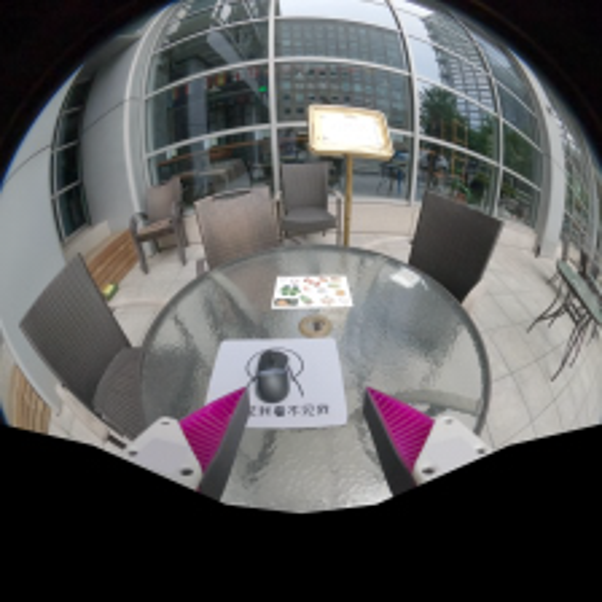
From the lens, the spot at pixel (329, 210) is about 2.90m away.
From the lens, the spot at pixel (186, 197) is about 2.97m away.
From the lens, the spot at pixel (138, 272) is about 2.47m away.
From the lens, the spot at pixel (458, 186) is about 2.77m away.
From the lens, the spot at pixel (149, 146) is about 2.15m away.
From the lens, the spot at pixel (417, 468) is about 0.06m away.
